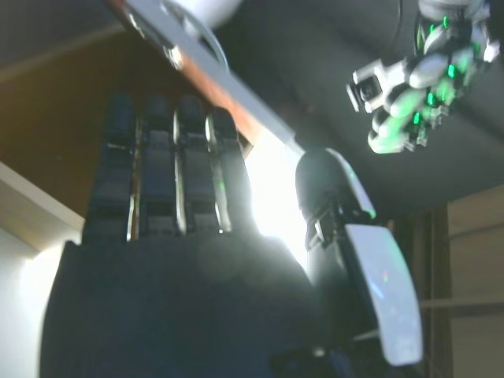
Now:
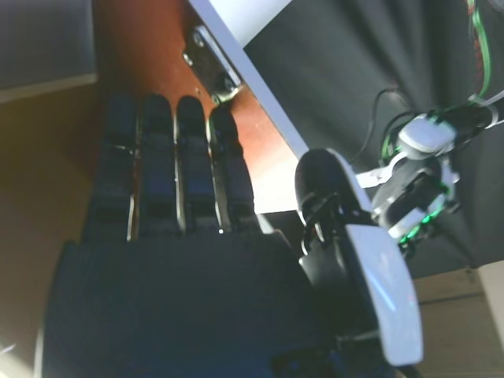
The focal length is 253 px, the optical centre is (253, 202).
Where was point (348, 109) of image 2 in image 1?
[380, 16]
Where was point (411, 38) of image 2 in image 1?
out of view
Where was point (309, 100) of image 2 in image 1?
[335, 16]
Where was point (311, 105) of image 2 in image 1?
[339, 21]
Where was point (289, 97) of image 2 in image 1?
[314, 17]
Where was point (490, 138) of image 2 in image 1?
out of view
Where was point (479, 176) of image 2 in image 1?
out of view
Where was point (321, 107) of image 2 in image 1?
[350, 21]
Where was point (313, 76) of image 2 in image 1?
out of view
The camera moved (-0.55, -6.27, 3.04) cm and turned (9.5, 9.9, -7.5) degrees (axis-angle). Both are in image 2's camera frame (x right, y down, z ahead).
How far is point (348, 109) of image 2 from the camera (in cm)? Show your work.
In image 1: (380, 16)
Lens distortion: too large to triangulate
Estimated depth ~ 71.3 cm
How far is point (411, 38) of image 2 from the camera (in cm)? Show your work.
In image 1: out of view, so can't triangulate
Estimated depth ~ 60.2 cm
